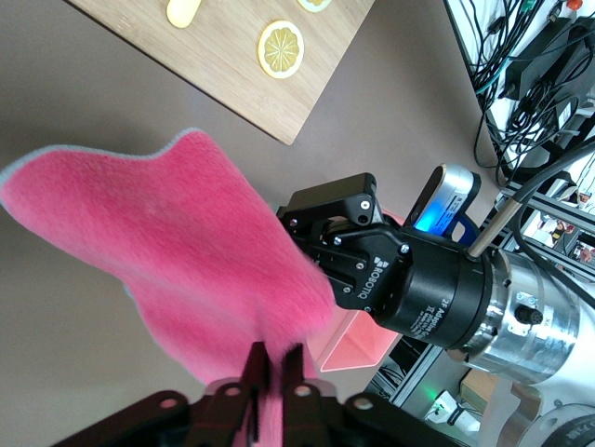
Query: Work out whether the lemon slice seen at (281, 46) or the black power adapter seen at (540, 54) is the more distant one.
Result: The black power adapter
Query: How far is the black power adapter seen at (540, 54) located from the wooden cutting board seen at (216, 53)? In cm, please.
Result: 72.6 cm
